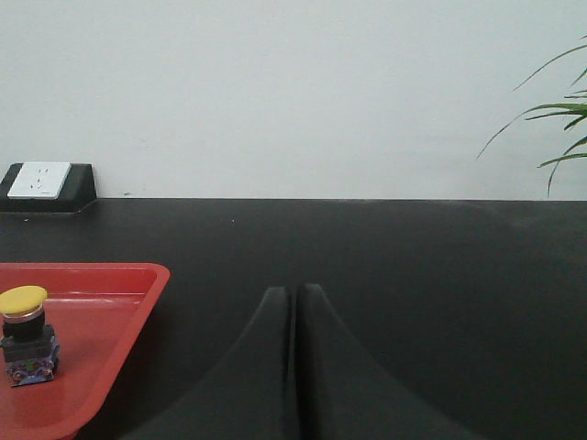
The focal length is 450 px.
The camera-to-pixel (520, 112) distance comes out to 33.4in.
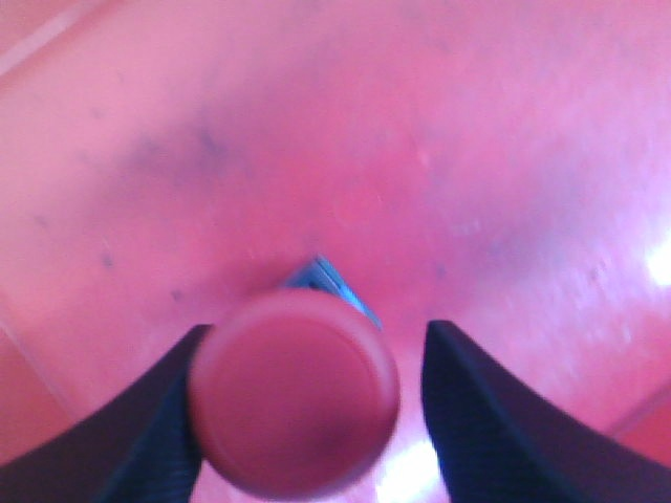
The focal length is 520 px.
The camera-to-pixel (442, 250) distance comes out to 6.7in.
